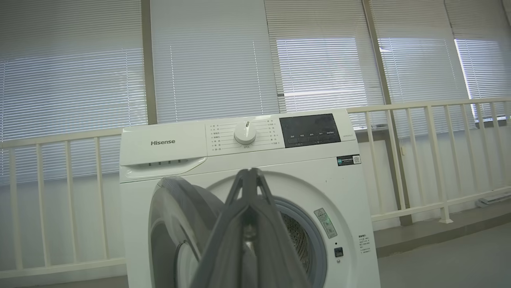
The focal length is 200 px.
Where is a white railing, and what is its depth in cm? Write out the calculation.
Position in the image: (382, 213)
Opposite edges: (429, 102), (434, 209)
Size in the image = √((434 − 429)² + (209 − 102)²) = 107 px
Physical size ≈ 67.3 cm
Distance = focal length × physical size / size in the image = 200 × 67.3 / 107 = 125.8 cm
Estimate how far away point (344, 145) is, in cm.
48.6
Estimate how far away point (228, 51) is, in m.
1.236
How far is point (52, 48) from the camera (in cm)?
111.3
